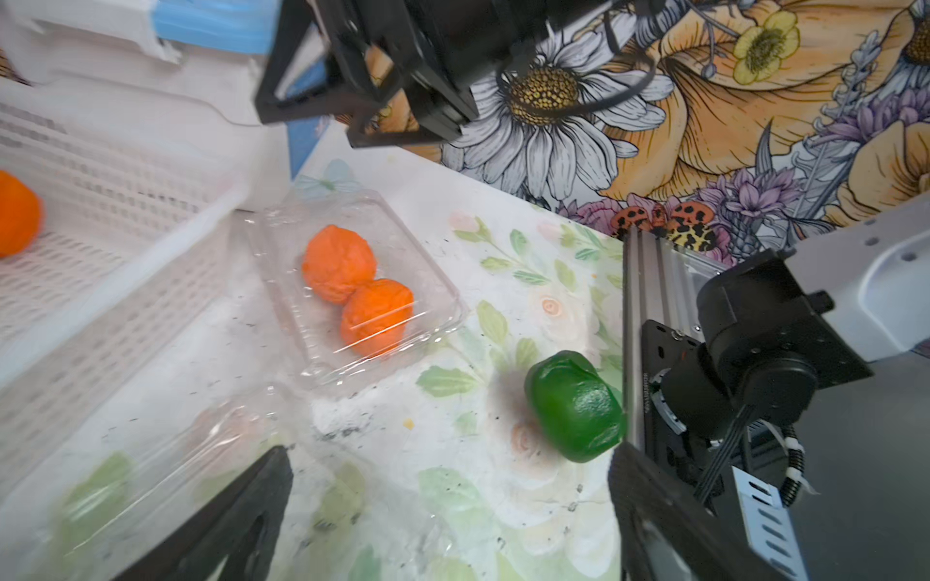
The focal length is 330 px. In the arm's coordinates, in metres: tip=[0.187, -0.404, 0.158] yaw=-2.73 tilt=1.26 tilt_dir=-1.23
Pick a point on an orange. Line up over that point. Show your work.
Orange: at (340, 263)
Going straight down, the gripper lands at: (405, 550)
Error right in the image: about -0.078 m
Error up in the image: about 0.177 m
Image right, in the arm's axes = (cos(yaw), sin(yaw)) = (cos(-2.73), sin(-2.73)) = (-0.916, -0.400)
Image up, in the arm's axes = (-sin(yaw), cos(yaw)) = (0.400, -0.916)
Move = error right * image right + error up * image up = -0.078 * (-0.916, -0.400) + 0.177 * (0.400, -0.916) = (0.142, -0.131) m
Goal = tip + move = (0.187, -0.404) + (0.142, -0.131) = (0.329, -0.535) m
Length of the move = sqrt(0.142^2 + (-0.131)^2) = 0.193 m
Lined up before moving (within 0.02 m)? 0.193 >= 0.02, so no
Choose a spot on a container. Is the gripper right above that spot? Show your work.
Container: at (282, 228)
Going straight down, the gripper lands at: (405, 550)
Error right in the image: about -0.158 m
Error up in the image: about 0.253 m
Image right, in the arm's axes = (cos(yaw), sin(yaw)) = (cos(-2.73), sin(-2.73)) = (-0.916, -0.400)
Image up, in the arm's axes = (-sin(yaw), cos(yaw)) = (0.400, -0.916)
Move = error right * image right + error up * image up = -0.158 * (-0.916, -0.400) + 0.253 * (0.400, -0.916) = (0.246, -0.169) m
Goal = tip + move = (0.187, -0.404) + (0.246, -0.169) = (0.433, -0.573) m
Length of the move = sqrt(0.246^2 + (-0.169)^2) = 0.298 m
Lined up (within 0.02 m)? 0.298 >= 0.02, so no
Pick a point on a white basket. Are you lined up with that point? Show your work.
White basket: at (117, 275)
Going straight down, the gripper lands at: (405, 550)
Error right in the image: about -0.163 m
Error up in the image: about 0.086 m
Image right, in the arm's axes = (cos(yaw), sin(yaw)) = (cos(-2.73), sin(-2.73)) = (-0.916, -0.400)
Image up, in the arm's axes = (-sin(yaw), cos(yaw)) = (0.400, -0.916)
Move = error right * image right + error up * image up = -0.163 * (-0.916, -0.400) + 0.086 * (0.400, -0.916) = (0.184, -0.014) m
Goal = tip + move = (0.187, -0.404) + (0.184, -0.014) = (0.371, -0.418) m
Length of the move = sqrt(0.184^2 + (-0.014)^2) = 0.185 m
Lined up (within 0.02 m)? 0.185 >= 0.02, so no
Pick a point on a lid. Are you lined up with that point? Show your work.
Lid: at (224, 25)
Going straight down, the gripper lands at: (405, 550)
Error right in the image: about -0.176 m
Error up in the image: about 0.264 m
Image right, in the arm's axes = (cos(yaw), sin(yaw)) = (cos(-2.73), sin(-2.73)) = (-0.916, -0.400)
Image up, in the arm's axes = (-sin(yaw), cos(yaw)) = (0.400, -0.916)
Move = error right * image right + error up * image up = -0.176 * (-0.916, -0.400) + 0.264 * (0.400, -0.916) = (0.267, -0.171) m
Goal = tip + move = (0.187, -0.404) + (0.267, -0.171) = (0.454, -0.575) m
Length of the move = sqrt(0.267^2 + (-0.171)^2) = 0.317 m
Lined up (within 0.02 m)? 0.317 >= 0.02, so no
